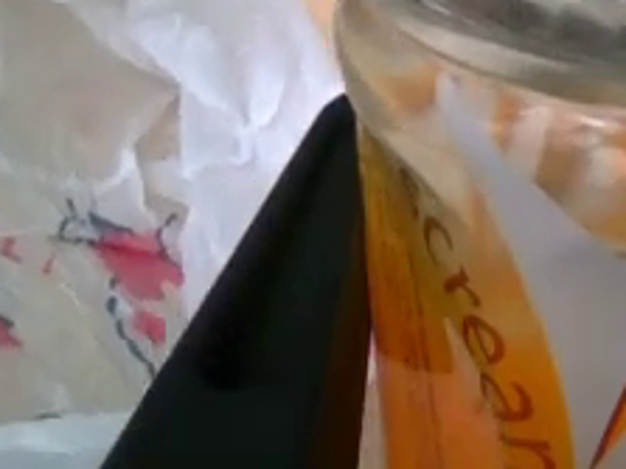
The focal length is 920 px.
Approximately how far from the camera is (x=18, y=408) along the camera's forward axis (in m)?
0.323

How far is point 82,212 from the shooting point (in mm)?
406

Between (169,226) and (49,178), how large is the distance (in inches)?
2.00

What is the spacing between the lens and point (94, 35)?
1.459 ft

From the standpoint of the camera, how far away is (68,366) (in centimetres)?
34.8

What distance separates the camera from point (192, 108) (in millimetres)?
437

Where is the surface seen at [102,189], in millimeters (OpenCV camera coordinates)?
(-86, -20, 420)

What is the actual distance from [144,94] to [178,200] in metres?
0.055

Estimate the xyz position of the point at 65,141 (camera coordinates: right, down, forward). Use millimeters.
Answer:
(-102, -41, 425)

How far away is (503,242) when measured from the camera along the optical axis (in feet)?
0.262

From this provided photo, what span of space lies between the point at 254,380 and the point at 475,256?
22 mm

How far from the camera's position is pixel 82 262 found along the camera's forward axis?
38.8 centimetres

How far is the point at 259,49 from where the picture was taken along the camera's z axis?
1.433 feet

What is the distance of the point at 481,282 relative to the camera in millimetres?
83

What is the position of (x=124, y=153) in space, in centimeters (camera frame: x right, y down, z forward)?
(-8.0, -3.7, 43.3)
